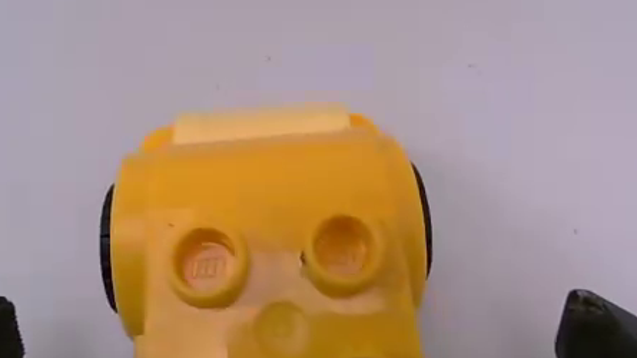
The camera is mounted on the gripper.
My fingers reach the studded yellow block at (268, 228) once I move 0.3cm left, 3.0cm up and 1.3cm back.
